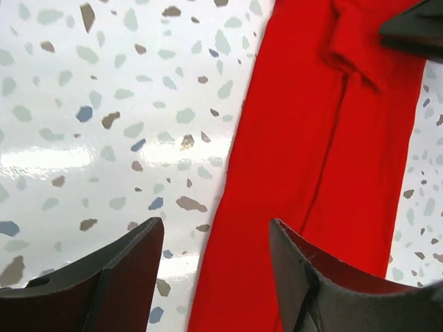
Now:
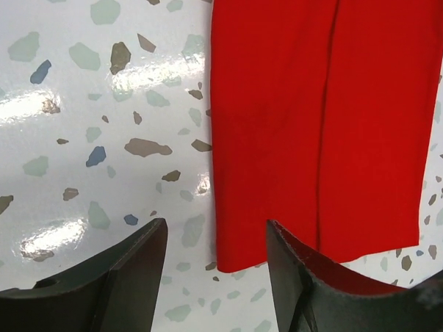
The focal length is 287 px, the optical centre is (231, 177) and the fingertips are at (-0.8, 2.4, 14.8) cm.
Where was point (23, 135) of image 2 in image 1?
[115, 181]
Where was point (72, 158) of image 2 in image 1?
[141, 202]
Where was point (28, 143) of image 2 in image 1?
[117, 187]
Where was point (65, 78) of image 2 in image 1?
[151, 150]
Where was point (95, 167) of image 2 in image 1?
[154, 210]
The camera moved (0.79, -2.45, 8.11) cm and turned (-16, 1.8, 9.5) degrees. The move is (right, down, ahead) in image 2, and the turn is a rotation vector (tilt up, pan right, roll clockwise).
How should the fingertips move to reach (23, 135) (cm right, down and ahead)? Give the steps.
In image 1: (115, 181)
Lens distortion: small
Corrected for the turn = (115, 181) rotated by (16, -1.8, -9.5) degrees = (97, 120)
Disparity in x = 97 − 23 = 74 px
Pixels from centre = 97 − 231 = -134 px
Depth = (focal length × move right − pixels from centre × move ahead) / disparity = (287 × 0.79 − (-134) × 8.11) / 74 = (226.73 − (-1086.74)) / 74 = 1313.47 / 74 = 17.7 cm
Right of the camera ≈ -13.0 cm
Down from the camera ≈ -2.6 cm
From the fingertips = (right, down, depth) − fingertips = (-13.0, -2.6, 17.7) − (-0.8, 2.4, 14.8) = (-12.2, -5.0, 2.9) cm
Between the fingers? no
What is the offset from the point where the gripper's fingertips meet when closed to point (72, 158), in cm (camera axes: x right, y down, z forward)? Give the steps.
In image 1: (141, 202)
Lens distortion: small
Corrected for the turn = (141, 202) rotated by (16, -1.8, -9.5) degrees = (129, 137)
Disparity in x = 129 − 72 = 57 px
Pixels from centre = 129 − 231 = -102 px
Depth = (focal length × move right − pixels from centre × move ahead) / disparity = (287 × 0.79 − (-102) × 8.11) / 57 = (226.73 − (-827.22)) / 57 = 1053.95 / 57 = 18.5 cm
Right of the camera = (x − centre x) × depth / focal length = (72 − 231) × 18.5 / 287 = -10.2 cm
Down from the camera = (y − centre y) × depth / focal length = (158 − 177) × 18.5 / 287 = -1.2 cm
From the fingertips = (right, down, depth) − fingertips = (-10.2, -1.2, 18.5) − (-0.8, 2.4, 14.8) = (-9.4, -3.6, 3.7) cm
Between the fingers? no
